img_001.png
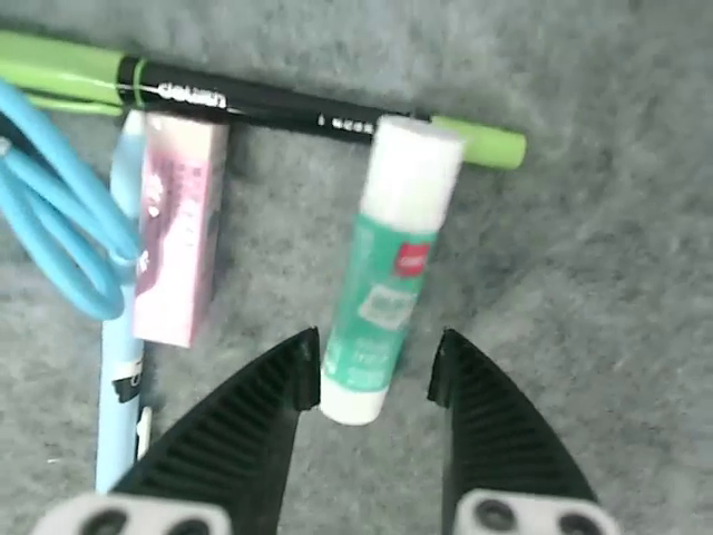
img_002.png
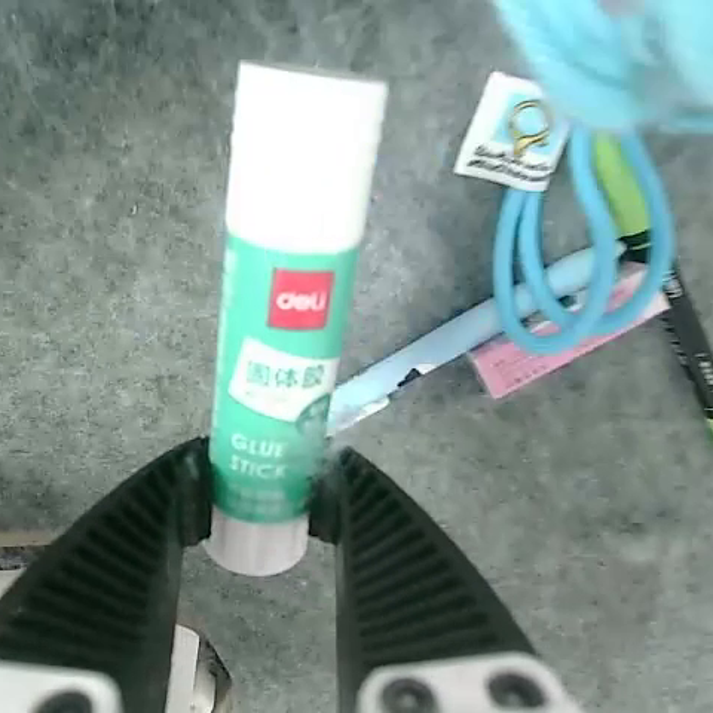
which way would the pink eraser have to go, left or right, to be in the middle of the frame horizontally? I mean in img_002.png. left
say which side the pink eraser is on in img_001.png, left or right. left
